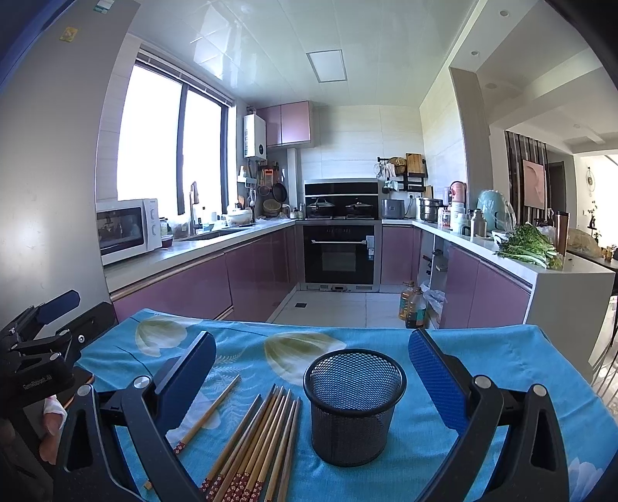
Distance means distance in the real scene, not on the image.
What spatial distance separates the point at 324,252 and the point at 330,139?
1440mm

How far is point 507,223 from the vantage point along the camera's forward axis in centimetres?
115.8

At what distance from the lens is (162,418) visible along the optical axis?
0.184 feet

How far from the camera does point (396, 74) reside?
5.158ft

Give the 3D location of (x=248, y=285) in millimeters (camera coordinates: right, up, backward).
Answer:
(-400, -116, -1482)

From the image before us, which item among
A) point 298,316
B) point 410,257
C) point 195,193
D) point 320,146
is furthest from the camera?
point 320,146

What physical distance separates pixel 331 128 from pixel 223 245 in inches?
89.29

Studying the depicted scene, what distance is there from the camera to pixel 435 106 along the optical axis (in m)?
1.736

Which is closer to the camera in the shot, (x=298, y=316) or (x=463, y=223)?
(x=463, y=223)

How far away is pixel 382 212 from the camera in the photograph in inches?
96.67

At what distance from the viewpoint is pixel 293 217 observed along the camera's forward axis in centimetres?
268.5

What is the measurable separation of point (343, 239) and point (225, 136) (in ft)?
5.511

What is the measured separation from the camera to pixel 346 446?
15.9cm

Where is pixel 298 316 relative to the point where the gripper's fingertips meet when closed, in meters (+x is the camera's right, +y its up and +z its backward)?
(-0.111, -0.393, -1.904)

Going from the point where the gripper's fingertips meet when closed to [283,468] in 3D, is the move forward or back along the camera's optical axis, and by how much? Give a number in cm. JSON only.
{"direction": "forward", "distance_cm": 3.5}

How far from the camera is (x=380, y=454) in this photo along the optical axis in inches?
6.98

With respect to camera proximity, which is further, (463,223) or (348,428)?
(463,223)

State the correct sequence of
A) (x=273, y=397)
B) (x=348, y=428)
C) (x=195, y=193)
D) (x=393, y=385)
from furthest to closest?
(x=195, y=193), (x=273, y=397), (x=393, y=385), (x=348, y=428)

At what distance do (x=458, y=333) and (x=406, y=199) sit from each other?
102.53 inches

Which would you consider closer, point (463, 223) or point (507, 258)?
point (507, 258)

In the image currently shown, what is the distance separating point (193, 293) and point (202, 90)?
1.891 m

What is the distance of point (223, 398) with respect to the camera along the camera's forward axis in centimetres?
26.3

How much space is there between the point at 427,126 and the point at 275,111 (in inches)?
71.39

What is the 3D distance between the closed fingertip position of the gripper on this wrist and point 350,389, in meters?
0.117

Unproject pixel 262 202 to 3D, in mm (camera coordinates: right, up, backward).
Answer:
(-584, 788, -2767)

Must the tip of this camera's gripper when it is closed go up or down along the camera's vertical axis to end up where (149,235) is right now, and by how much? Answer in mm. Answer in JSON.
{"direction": "up", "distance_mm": 173}

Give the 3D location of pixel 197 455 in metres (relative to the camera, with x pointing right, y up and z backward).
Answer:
(-0.120, -0.199, -0.168)
